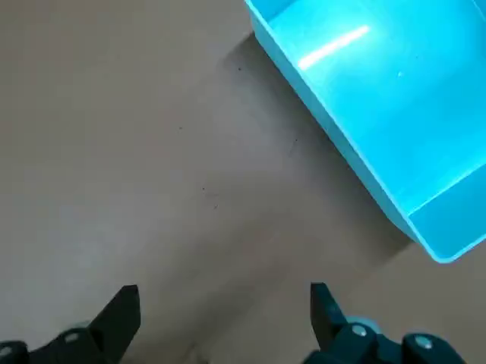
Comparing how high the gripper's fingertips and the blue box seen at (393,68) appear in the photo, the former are lower.
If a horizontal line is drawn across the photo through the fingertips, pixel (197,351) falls below it.
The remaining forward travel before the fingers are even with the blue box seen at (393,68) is 22 cm.
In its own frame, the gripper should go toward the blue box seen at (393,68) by 19 cm to the right and 17 cm up.
